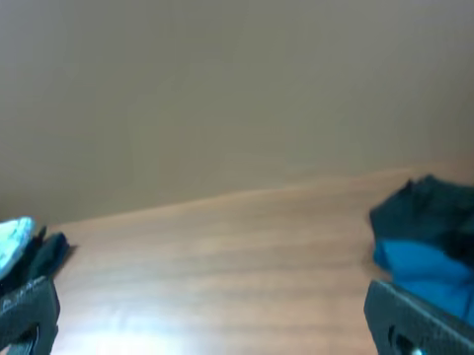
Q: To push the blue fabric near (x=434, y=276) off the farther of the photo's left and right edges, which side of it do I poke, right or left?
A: right
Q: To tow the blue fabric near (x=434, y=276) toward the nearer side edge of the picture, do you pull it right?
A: yes
